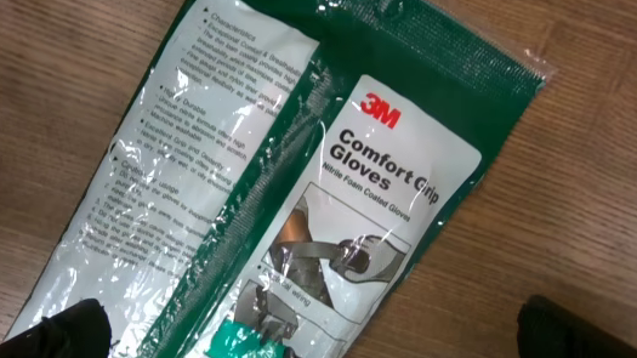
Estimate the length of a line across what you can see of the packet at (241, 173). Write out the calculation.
Physical size ~ 12.9 cm
Opposite edges: (132, 101), (401, 280)
Size in pixels = sqrt((401 - 132)**2 + (280 - 101)**2) = 323 px
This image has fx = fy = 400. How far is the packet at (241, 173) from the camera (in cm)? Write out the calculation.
Distance = focal length * physical size / size in pixels = 400 * 12.9 / 323 = 16.0 cm
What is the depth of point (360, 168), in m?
0.15
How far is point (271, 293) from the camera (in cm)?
16.0
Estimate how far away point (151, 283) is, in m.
0.16
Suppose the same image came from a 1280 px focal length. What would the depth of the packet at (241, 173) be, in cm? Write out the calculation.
Distance = focal length * physical size / size in pixels = 1280 * 12.9 / 323 = 51.1 cm
